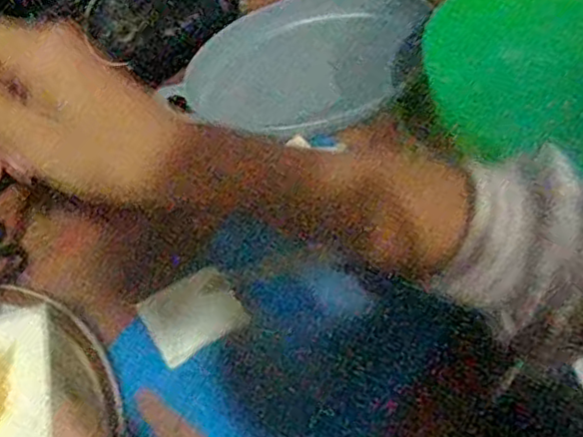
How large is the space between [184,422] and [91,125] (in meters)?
0.208

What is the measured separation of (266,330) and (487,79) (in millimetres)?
289

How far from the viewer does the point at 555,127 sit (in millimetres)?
550

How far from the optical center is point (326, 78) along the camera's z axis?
539mm

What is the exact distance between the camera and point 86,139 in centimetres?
23.7

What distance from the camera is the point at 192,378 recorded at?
15.42 inches

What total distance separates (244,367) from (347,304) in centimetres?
7.1

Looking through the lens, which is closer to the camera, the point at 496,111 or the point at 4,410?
the point at 4,410

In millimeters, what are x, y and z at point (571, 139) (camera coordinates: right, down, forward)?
(221, -65, 550)

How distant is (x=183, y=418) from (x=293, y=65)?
0.293 metres

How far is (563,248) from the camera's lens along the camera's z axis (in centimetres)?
31.7

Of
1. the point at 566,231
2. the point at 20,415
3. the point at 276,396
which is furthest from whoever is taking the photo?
the point at 276,396

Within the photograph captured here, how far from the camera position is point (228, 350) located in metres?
0.396

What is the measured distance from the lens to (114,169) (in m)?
0.244

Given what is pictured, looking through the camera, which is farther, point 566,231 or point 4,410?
point 566,231

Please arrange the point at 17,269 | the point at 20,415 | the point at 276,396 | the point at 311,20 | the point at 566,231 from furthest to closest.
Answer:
1. the point at 311,20
2. the point at 17,269
3. the point at 276,396
4. the point at 566,231
5. the point at 20,415

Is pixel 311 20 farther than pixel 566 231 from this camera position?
Yes

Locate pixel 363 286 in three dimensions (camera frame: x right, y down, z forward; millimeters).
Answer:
(39, 36, 375)

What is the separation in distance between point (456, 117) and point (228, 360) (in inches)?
11.68

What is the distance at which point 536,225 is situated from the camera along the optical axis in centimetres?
31.7

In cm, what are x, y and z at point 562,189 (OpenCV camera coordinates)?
(12.3, -1.5, 31.9)

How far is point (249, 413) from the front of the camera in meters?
0.384

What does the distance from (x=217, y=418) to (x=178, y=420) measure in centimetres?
2.2
